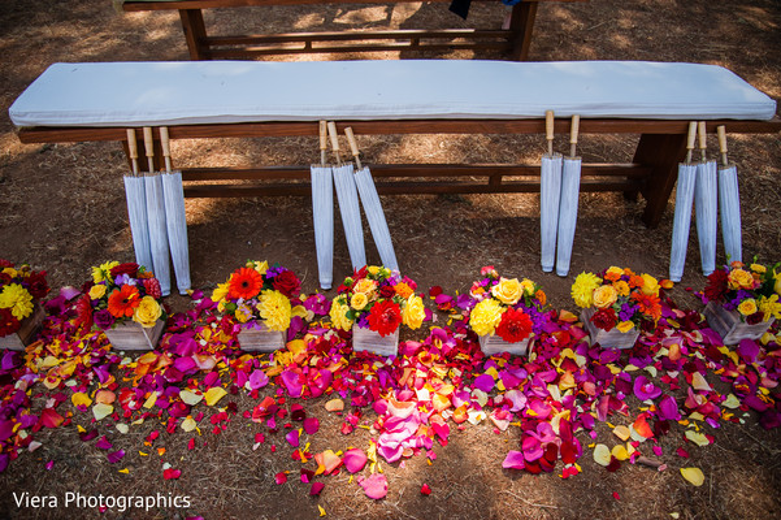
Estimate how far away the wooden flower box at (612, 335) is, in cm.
224.6
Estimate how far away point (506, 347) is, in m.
2.210
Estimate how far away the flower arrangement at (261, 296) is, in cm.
209.2
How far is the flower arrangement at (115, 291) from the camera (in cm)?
208.2
